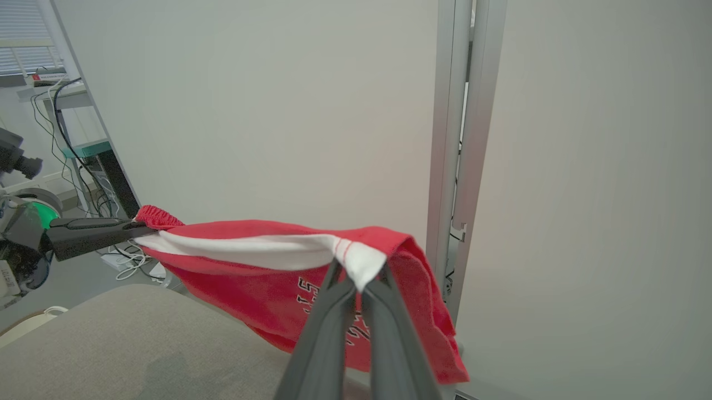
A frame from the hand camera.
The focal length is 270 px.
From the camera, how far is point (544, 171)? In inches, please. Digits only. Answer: 13.1
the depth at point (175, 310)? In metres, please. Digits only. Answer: 0.472
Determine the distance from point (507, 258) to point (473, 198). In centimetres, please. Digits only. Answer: 10.4
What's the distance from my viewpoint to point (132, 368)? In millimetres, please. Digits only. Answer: 367
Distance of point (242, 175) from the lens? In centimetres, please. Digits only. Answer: 57.2
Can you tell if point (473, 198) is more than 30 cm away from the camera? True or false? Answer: True.
